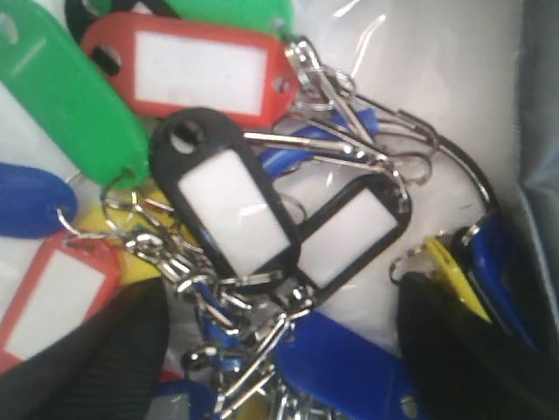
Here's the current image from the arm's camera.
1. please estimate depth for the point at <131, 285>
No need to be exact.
11 centimetres.
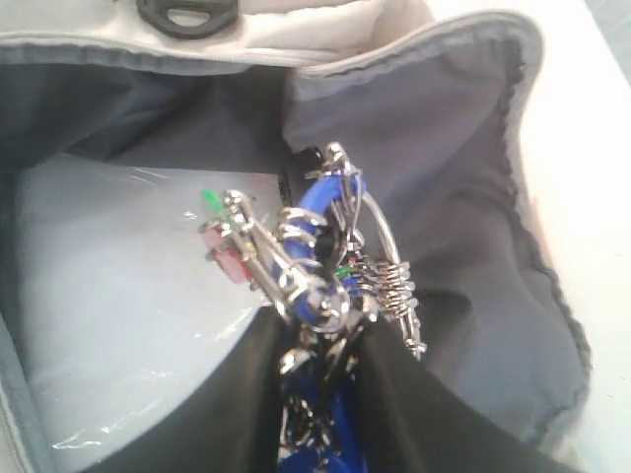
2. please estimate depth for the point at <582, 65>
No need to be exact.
55 centimetres.
